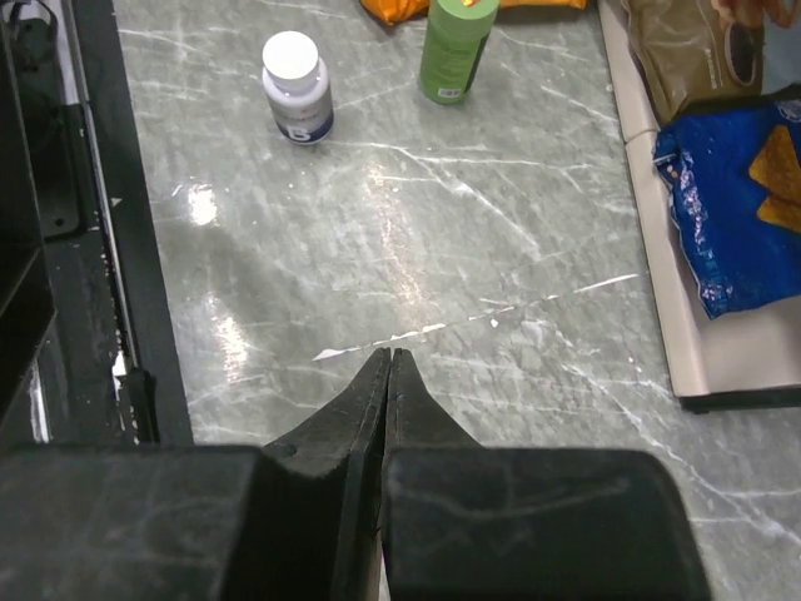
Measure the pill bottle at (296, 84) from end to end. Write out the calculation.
Real size: about 9.0 cm
Endpoints: (281, 33), (315, 142)
Size in the image = sqrt((315 - 281)^2 + (142 - 33)^2) = 114 px
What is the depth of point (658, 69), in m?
0.418
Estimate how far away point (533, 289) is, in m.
0.422
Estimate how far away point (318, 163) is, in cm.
42.8
